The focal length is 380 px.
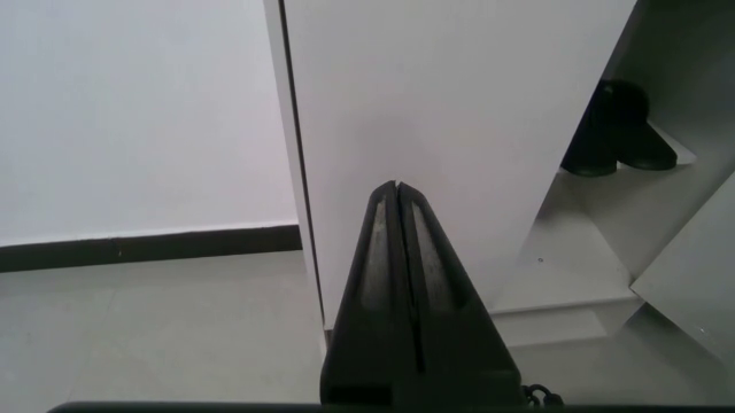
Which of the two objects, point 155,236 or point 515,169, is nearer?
point 515,169

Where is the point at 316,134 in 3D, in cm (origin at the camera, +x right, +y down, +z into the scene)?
(-3.5, -5.5, 27.0)

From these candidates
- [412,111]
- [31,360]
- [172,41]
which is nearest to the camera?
[412,111]

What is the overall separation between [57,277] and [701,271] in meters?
1.01

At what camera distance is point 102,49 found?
1.538 feet

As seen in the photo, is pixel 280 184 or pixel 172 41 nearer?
pixel 172 41

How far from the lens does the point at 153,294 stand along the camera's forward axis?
26.74 inches

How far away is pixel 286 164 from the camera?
2.020 ft

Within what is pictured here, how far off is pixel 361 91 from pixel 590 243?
52.8 centimetres

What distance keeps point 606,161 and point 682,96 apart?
15.4 cm

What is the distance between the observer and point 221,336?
62.9 centimetres

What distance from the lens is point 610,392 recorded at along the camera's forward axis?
584 mm

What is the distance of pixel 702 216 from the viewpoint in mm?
433

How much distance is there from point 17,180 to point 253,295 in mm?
401

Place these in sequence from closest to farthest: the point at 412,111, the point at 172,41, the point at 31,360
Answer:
1. the point at 412,111
2. the point at 172,41
3. the point at 31,360

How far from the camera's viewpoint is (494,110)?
11.17 inches

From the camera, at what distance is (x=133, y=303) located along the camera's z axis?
667 millimetres

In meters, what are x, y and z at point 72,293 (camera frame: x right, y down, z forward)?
(-0.527, 0.146, 0.680)

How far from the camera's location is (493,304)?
49.9 cm

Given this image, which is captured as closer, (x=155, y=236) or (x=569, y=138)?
(x=569, y=138)

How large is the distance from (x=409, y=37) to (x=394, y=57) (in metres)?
0.01

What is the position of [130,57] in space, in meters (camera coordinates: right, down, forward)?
(-0.299, -0.196, 0.478)

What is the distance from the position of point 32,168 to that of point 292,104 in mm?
556
